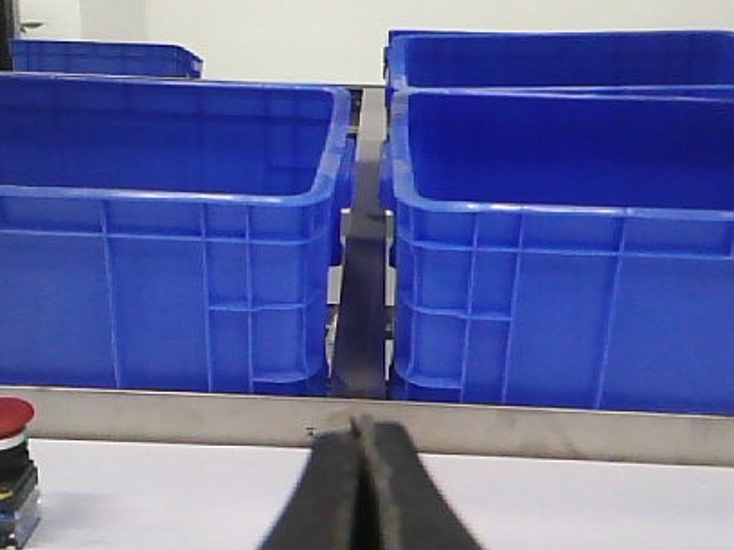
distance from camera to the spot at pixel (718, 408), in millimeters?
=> 603
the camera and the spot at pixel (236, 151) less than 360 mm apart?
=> Nope
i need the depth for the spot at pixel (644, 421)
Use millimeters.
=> 596
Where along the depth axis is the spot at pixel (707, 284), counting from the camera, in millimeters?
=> 563
